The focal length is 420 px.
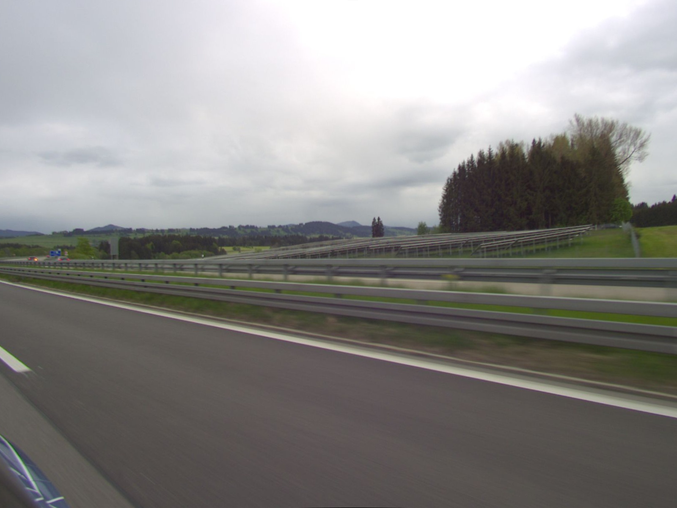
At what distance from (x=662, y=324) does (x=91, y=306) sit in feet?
50.4

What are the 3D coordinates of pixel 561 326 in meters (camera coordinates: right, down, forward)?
(2.93, 0.92, 5.42)

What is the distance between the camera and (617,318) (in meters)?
5.83

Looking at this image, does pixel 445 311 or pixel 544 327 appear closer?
pixel 544 327

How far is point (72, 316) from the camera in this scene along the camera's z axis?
38.2 feet

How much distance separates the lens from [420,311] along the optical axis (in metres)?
6.90

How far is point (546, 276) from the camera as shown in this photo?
8.25m

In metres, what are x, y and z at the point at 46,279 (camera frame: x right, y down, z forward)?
(-16.56, 1.38, 24.70)

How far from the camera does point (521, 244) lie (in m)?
53.1

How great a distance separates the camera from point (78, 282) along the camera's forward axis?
20.1 meters

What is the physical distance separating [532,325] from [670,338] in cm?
149

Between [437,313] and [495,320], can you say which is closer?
[495,320]

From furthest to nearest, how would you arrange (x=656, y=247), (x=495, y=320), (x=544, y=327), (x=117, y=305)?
(x=656, y=247), (x=117, y=305), (x=495, y=320), (x=544, y=327)

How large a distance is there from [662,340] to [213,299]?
9762 millimetres

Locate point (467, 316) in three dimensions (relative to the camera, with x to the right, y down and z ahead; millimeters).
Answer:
(1965, 928, 6353)

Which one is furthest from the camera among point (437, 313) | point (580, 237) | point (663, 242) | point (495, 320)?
point (580, 237)

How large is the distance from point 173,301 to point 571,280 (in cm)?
1067

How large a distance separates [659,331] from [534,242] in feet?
181

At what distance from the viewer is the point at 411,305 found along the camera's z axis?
797 cm

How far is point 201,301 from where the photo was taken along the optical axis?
1211 centimetres

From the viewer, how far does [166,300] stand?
13.1 meters

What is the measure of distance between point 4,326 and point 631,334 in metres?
12.1
